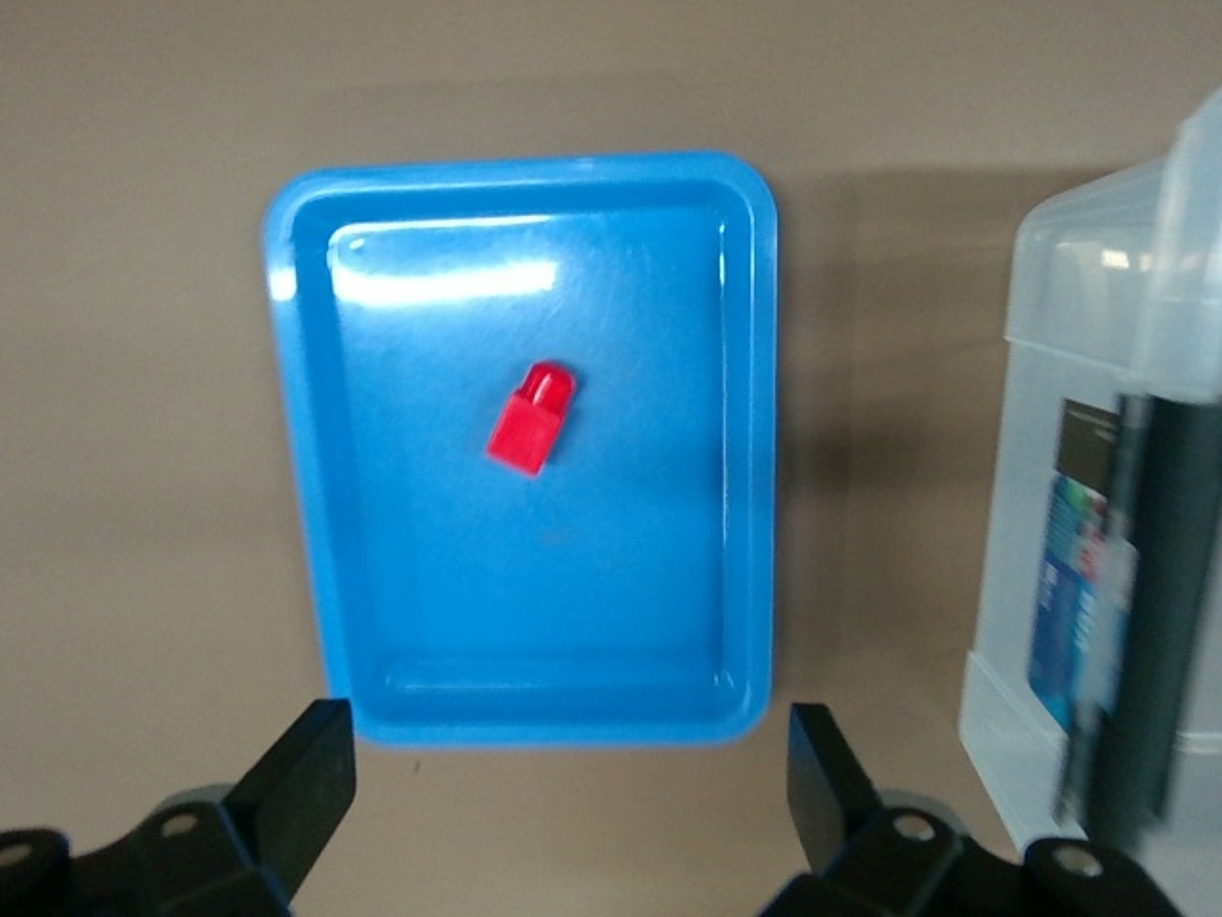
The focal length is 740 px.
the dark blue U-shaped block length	no dark blue U-shaped block in view
pixel of the red block	[535, 419]
